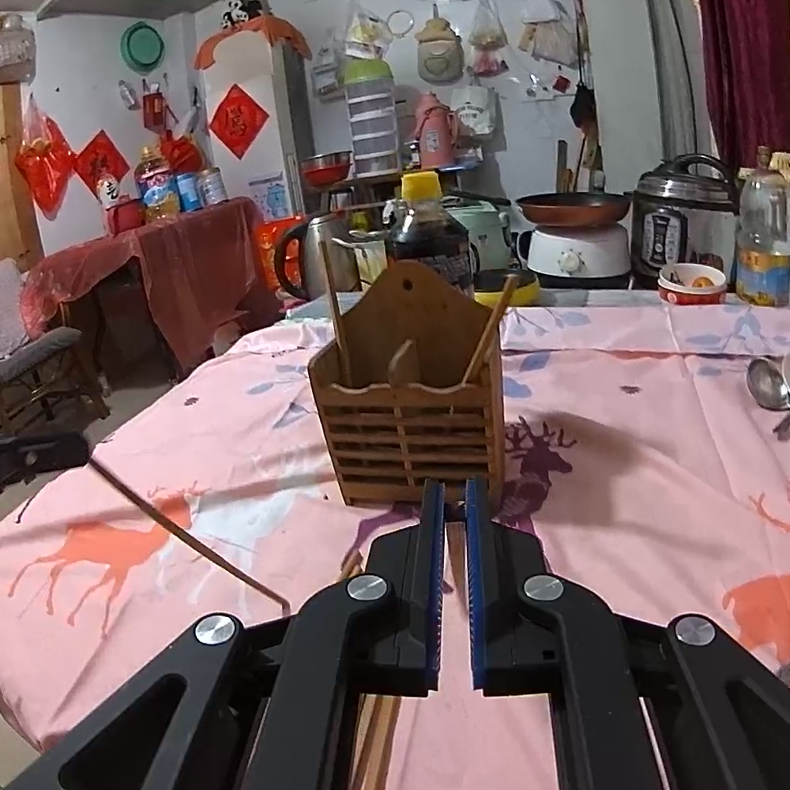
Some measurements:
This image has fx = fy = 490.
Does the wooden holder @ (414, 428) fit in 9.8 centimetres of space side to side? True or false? False
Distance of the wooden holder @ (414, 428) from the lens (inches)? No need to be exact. 15 inches
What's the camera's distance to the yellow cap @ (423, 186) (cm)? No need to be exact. 39 centimetres
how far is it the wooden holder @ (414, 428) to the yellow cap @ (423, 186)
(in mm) 200 millimetres
